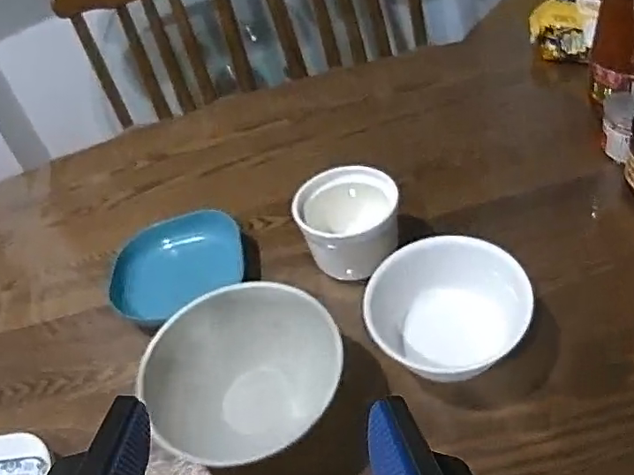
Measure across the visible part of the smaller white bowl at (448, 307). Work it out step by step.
Physical size ≈ 10.7 cm
Edges: (408, 369), (489, 242)
Size in the image = sqrt((489 - 408)^2 + (369 - 242)^2) = 151 px
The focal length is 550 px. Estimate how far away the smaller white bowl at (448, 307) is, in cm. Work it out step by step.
Depth = focal length * physical size / size in the image = 550 * 10.7 / 151 = 39.0 cm
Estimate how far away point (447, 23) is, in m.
1.432
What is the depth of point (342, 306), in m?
0.430
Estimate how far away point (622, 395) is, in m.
0.304
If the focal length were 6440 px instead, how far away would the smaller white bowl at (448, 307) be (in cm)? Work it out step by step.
Depth = focal length * physical size / size in the image = 6440 * 10.7 / 151 = 456.3 cm
